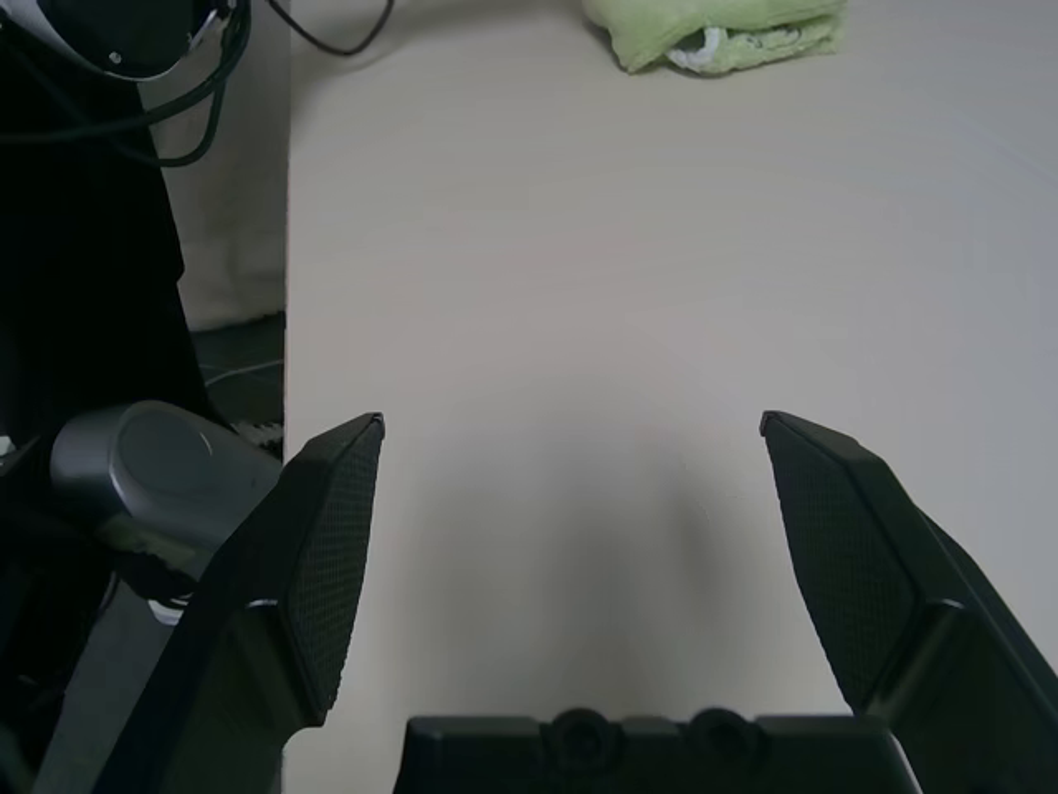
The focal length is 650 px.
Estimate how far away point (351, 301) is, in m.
0.281
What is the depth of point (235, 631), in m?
0.076
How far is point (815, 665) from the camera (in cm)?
18.3
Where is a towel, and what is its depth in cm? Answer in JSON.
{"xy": [711, 37], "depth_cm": 36.6}
